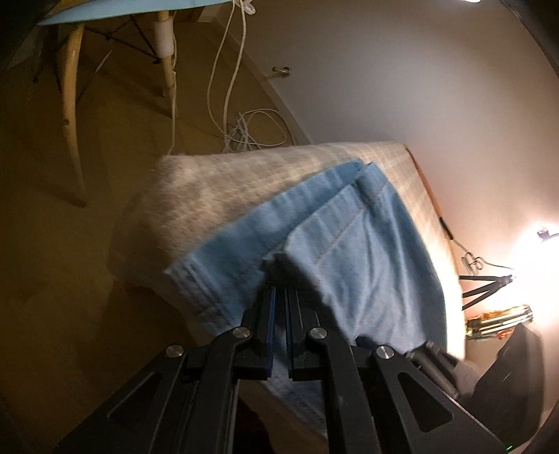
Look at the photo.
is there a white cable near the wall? yes, there's a loose white cable by the wall.
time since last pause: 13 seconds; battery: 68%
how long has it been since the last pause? it's been 13 seconds since the last pause.
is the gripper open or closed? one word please closed
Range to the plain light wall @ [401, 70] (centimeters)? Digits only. 42.0
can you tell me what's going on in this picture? a black gripper is reaching over a piece of blue fabric lying on a pale covered surface that looks like a bed. there's a plain wall behind it, with a bright light off to the right. some white cable and a piece of furniture with wooden legs are on the floor side.
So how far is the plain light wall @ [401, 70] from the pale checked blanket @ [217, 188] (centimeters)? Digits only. 67.4
